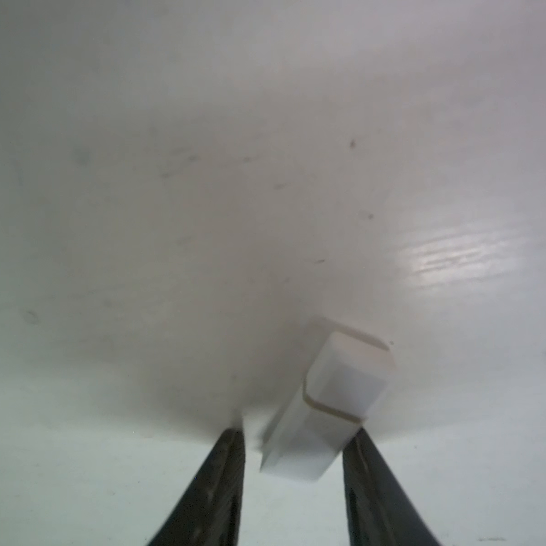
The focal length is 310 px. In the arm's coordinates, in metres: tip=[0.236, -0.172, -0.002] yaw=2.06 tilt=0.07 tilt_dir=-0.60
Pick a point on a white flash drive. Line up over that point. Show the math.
White flash drive: pixel (331, 397)
Spot straight below the gripper: (297, 442)
Gap right in the picture ≈ 0.009 m
Gap up in the picture ≈ 0.027 m
Picture right, in the arm's axes = (cos(yaw), sin(yaw)) = (cos(2.06), sin(2.06)) = (-0.470, 0.883)
Picture up, in the arm's axes = (-sin(yaw), cos(yaw)) = (-0.883, -0.470)
Move = gap right * picture right + gap up * picture up = 0.009 * (-0.470, 0.883) + 0.027 * (-0.883, -0.470) = (-0.028, -0.005) m
New position = tip + move = (0.236, -0.172) + (-0.028, -0.005) = (0.208, -0.177) m
Length of the move = sqrt((-0.028)^2 + (-0.005)^2) = 0.028 m
Lined up before moving (within 0.02 m)? 0.028 >= 0.02, so no
